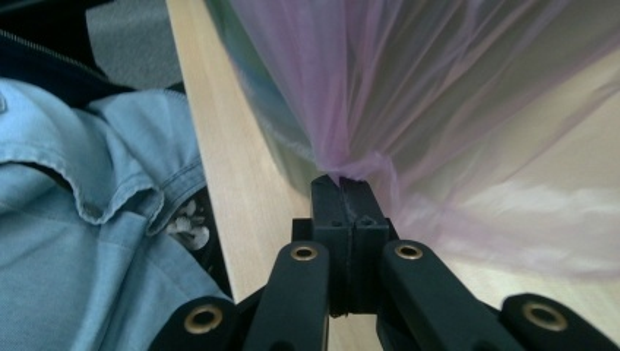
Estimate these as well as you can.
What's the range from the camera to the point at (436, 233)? 215 mm
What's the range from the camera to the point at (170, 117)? 346 mm
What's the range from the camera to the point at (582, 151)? 242 mm
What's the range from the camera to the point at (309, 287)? 61 mm
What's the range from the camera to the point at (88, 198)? 226 mm
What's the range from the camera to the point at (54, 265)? 203 mm
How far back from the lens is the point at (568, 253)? 207 mm
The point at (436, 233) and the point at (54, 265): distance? 251 mm
